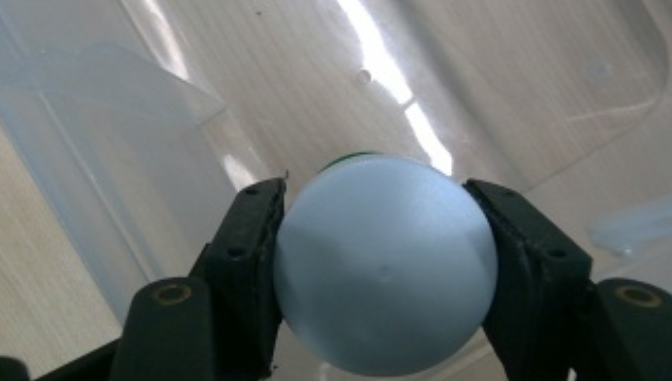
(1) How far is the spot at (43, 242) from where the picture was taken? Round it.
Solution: Close to 7 inches.
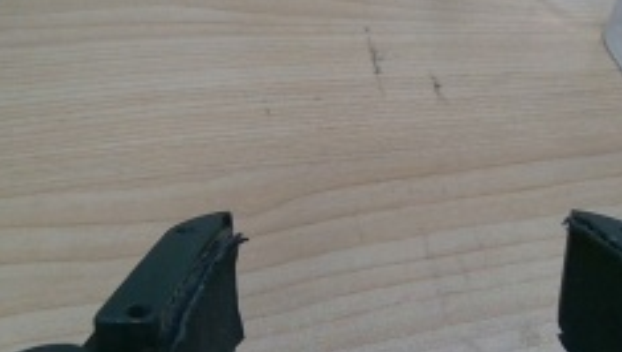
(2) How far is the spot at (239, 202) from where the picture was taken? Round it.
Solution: Close to 7 inches.
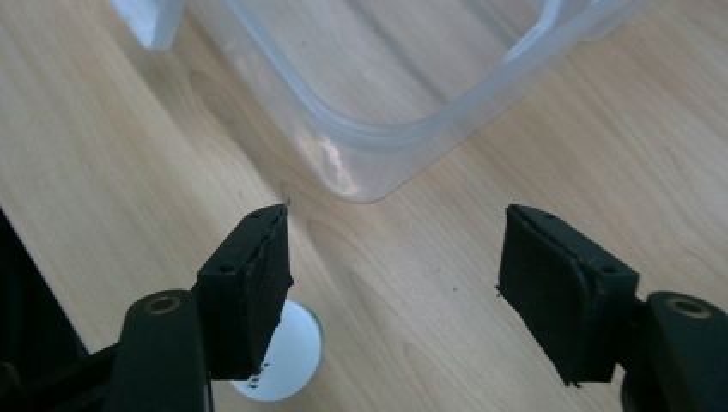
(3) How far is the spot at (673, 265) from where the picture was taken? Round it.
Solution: Close to 9 inches.
